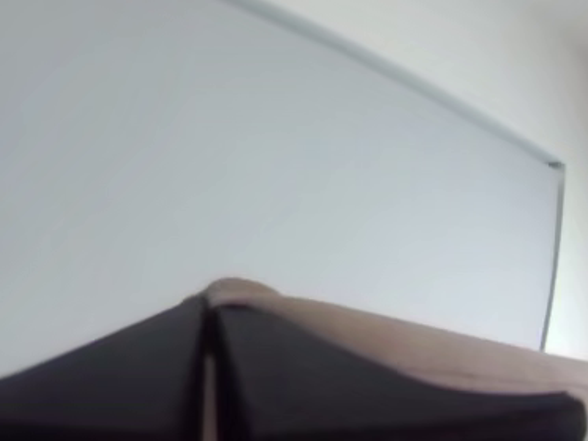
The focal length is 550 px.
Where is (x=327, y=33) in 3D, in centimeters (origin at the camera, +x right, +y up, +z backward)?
(7.1, 36.2, -102.0)

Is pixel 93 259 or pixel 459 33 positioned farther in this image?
pixel 459 33

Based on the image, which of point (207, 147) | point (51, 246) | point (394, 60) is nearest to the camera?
point (51, 246)

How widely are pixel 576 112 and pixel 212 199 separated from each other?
106.9 cm

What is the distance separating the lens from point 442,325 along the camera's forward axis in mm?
1103

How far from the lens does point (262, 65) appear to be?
975 mm

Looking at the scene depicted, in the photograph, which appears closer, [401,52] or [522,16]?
[401,52]

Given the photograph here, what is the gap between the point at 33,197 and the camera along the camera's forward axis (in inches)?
30.74

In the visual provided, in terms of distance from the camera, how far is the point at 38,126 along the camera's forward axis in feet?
2.60

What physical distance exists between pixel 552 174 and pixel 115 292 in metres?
1.10

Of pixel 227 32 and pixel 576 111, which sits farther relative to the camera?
pixel 576 111

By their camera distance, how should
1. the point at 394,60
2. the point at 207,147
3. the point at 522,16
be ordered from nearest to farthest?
the point at 207,147, the point at 394,60, the point at 522,16

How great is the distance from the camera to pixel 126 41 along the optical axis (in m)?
0.87

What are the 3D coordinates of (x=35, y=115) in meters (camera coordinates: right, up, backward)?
(-0.412, 0.166, -0.791)

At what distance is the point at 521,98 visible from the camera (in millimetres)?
1257

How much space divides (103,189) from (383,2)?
0.70 metres

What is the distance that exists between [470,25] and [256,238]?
73.9cm

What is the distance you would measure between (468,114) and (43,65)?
0.90 m

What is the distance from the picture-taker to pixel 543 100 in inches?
50.96

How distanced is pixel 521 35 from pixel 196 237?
99.0cm

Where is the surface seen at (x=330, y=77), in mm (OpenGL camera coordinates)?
(75, 276, -1037)

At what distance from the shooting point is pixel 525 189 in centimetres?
126.0

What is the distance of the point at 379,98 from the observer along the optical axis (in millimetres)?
1082
